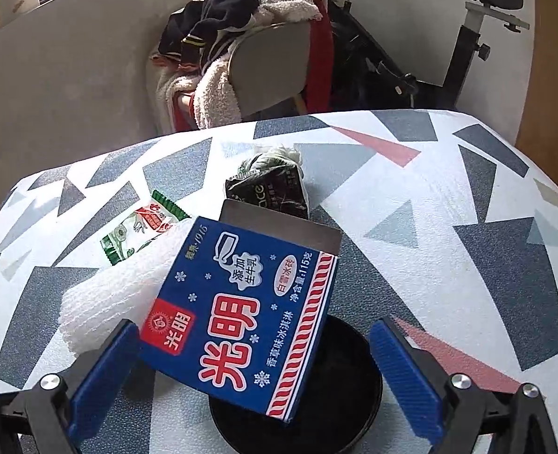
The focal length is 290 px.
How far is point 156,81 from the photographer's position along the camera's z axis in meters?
0.87

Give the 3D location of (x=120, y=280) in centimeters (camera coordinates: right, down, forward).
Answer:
(-10.1, 3.3, 16.2)

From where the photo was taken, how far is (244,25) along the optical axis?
1.947ft

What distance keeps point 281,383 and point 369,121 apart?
380 millimetres

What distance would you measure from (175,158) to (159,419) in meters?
0.33

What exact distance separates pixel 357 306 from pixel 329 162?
17.9cm

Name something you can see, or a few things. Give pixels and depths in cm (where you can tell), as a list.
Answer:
- green snack wrapper (139, 233): 23.1 cm
- blue ice-cream carton (242, 317): 12.5 cm
- patterned table (466, 205): 24.4 cm
- white foam net (107, 298)
- round black lid (303, 415): 12.7 cm
- dark crumpled wrapper (270, 186): 23.8 cm

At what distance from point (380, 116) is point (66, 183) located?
0.52 m

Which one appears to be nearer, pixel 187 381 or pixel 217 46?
pixel 187 381

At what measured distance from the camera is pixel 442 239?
0.22 metres

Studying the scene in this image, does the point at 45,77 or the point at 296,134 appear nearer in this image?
the point at 296,134

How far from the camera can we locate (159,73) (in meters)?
0.85

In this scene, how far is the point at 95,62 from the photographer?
794 mm

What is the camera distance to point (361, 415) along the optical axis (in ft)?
0.39

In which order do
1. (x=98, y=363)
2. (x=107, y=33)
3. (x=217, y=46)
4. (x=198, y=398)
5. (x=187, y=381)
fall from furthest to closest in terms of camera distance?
(x=107, y=33), (x=217, y=46), (x=198, y=398), (x=187, y=381), (x=98, y=363)

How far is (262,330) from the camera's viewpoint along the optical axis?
0.398 ft

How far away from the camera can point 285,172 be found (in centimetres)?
24.0

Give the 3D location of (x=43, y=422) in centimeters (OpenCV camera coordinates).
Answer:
(-5.8, 4.8, 4.0)
